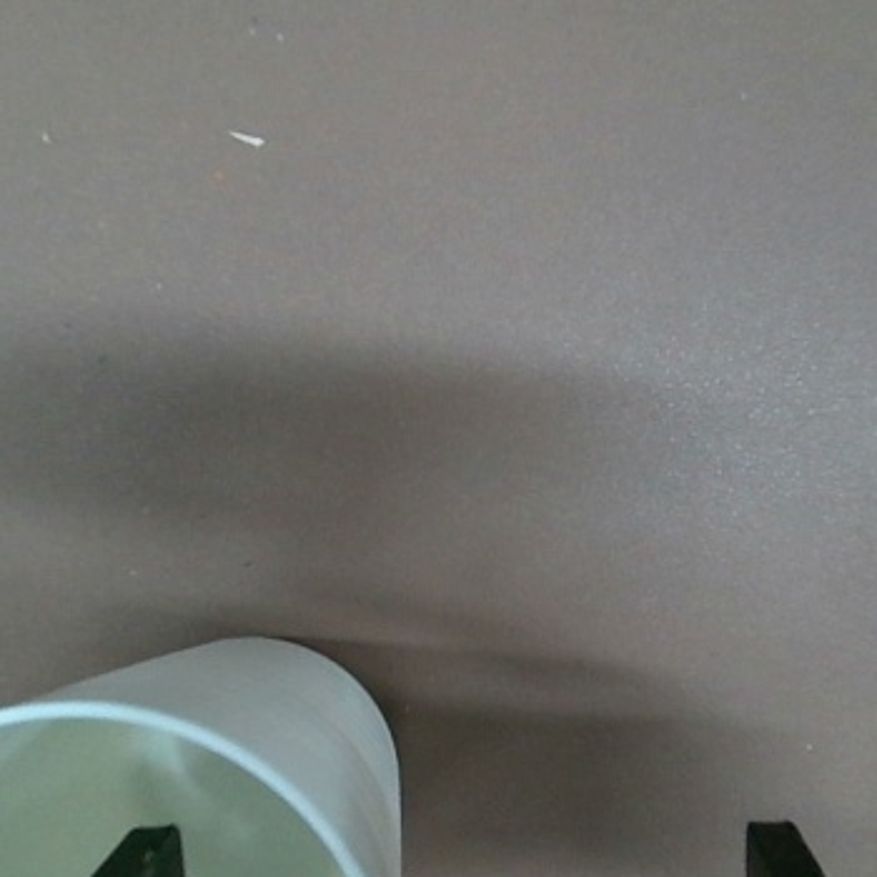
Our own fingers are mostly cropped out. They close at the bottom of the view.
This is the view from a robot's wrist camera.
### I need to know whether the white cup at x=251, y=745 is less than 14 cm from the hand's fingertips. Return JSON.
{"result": true}

